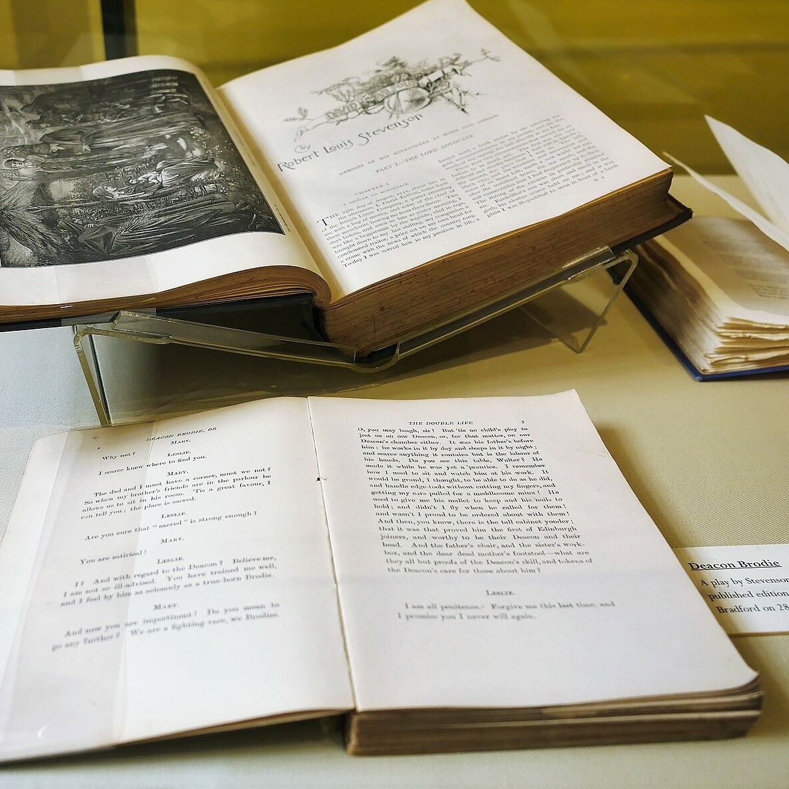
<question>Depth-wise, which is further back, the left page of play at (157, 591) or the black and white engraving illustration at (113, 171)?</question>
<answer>The black and white engraving illustration</answer>
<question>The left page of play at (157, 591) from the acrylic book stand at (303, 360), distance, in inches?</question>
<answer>5.2 in</answer>
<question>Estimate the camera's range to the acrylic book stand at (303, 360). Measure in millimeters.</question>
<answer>461 mm</answer>
